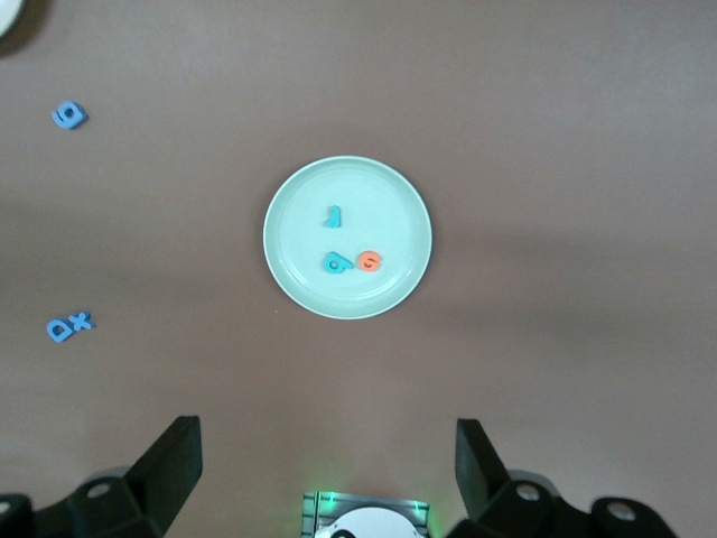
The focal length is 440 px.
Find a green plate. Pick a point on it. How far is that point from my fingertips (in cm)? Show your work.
Where the fingertips would meet: at (332, 428), depth ≈ 16.4 cm
Green plate: at (301, 202), depth ≈ 51.6 cm
Forward = object depth − fingertip depth = 51.6 − 16.4 = 35.2 cm
Right of the fingertips ≈ -6.0 cm
Down from the fingertips ≈ -14.1 cm
Straight-line distance = √(forward² + right² + down²) = √(35.2² + (-6.0)² + (-14.1)²) = 38.4 cm
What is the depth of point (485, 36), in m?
0.459
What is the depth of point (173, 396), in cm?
61.9
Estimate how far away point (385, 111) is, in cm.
48.7
